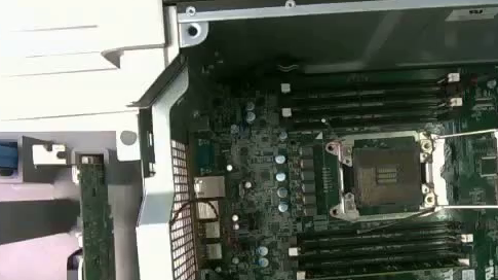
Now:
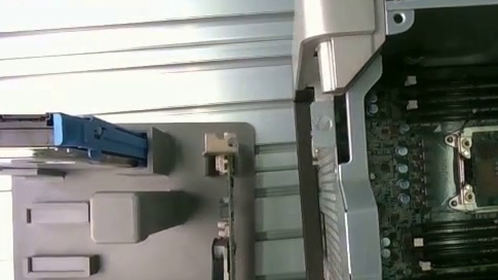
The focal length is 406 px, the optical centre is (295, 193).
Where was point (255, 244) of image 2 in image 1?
hidden
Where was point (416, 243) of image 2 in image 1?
[291, 252]
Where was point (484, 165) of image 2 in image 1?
[366, 173]
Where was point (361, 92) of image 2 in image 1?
[166, 104]
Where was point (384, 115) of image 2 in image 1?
[265, 123]
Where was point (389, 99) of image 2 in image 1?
[269, 106]
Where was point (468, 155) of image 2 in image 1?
[350, 164]
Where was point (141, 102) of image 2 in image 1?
[26, 110]
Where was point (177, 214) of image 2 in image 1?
[52, 223]
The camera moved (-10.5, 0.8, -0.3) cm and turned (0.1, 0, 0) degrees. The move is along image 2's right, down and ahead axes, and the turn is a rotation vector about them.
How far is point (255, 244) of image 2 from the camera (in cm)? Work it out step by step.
In image 1: hidden, so can't triangulate
Depth ≈ 37.4 cm
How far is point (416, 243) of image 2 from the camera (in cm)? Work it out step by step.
In image 1: (291, 252)
Lens distortion: small
With the camera's turn undone = (291, 252) rotated by (-0.1, 0, 0) degrees = (291, 253)
Disparity in x = 291 - 416 = -125 px
Pixels from centre = 291 - 295 = -4 px
Depth = (focal length × move right - pixels from centre × move ahead) / disparity = (406 × (-10.5) - (-4) × (-0.3)) / (-125) = (-4263 - 1.2) / (-125) = -4264.2 / (-125) = 34.1 cm
